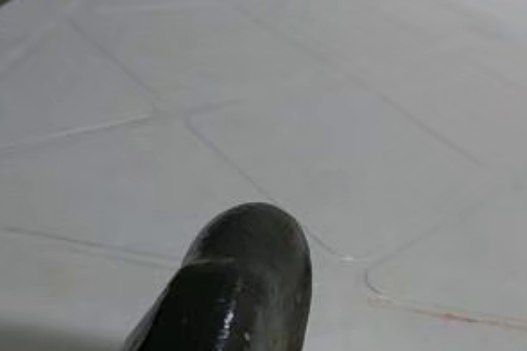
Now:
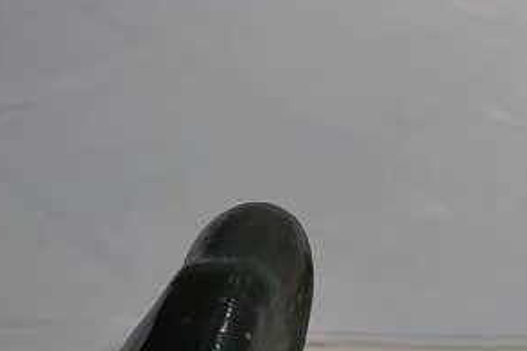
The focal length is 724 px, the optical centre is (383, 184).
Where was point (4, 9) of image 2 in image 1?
[203, 26]
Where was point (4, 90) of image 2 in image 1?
[210, 92]
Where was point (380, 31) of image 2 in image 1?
[519, 70]
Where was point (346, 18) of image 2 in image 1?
[488, 57]
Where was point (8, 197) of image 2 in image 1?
[222, 176]
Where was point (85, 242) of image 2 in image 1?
hidden
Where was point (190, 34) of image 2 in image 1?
[354, 60]
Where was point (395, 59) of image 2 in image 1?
out of view
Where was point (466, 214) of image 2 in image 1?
out of view
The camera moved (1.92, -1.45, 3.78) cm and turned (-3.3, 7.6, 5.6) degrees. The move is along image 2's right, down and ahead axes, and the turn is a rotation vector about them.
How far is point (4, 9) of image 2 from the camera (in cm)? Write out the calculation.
In image 1: (203, 26)
Lens distortion: small
Without the rotation = (203, 26) rotated by (3.3, -7.6, -5.6) degrees = (76, -2)
Parallax in x = 76 − 4 = 72 px
Pixels from centre = 76 − 383 = -307 px
Depth = (focal length × move right − pixels from centre × move ahead) / parallax = (724 × 1.92 − (-307) × 3.78) / 72 = (1390.08 − (-1160.46)) / 72 = 2550.54 / 72 = 35.4 cm
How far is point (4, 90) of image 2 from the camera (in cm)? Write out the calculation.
In image 1: (210, 92)
Lens distortion: small
Without the rotation = (210, 92) rotated by (3.3, -7.6, -5.6) degrees = (92, 68)
Parallax in x = 92 − 4 = 88 px
Pixels from centre = 92 − 383 = -291 px
Depth = (focal length × move right − pixels from centre × move ahead) / parallax = (724 × 1.92 − (-291) × 3.78) / 88 = (1390.08 − (-1099.98)) / 88 = 2490.06 / 88 = 28.3 cm
